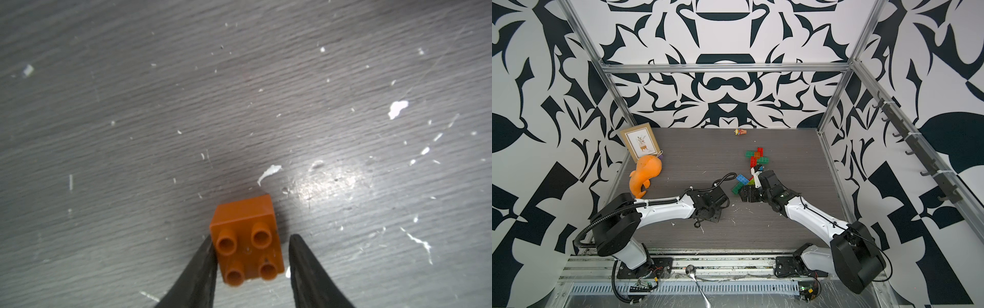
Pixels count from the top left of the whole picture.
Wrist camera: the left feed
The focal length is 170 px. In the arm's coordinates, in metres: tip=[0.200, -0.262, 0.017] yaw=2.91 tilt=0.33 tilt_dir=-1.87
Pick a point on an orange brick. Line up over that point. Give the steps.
Orange brick: at (243, 210)
Going straight down, the gripper lands at: (250, 245)
Error right in the image ~ -0.003 m
Error up in the image ~ 0.023 m
Image right, in the arm's axes = (cos(yaw), sin(yaw)) = (cos(2.91), sin(2.91)) = (-0.973, 0.230)
Image up, in the arm's axes = (-sin(yaw), cos(yaw)) = (-0.230, -0.973)
Move = error right * image right + error up * image up = -0.003 * (-0.973, 0.230) + 0.023 * (-0.230, -0.973) = (-0.002, -0.023) m
New position = tip + move = (0.200, -0.262) + (-0.002, -0.023) = (0.198, -0.285) m
Length of the move = sqrt((-0.002)**2 + (-0.023)**2) = 0.023 m
Already lined up (within 0.02 m)? 0.023 >= 0.02, so no
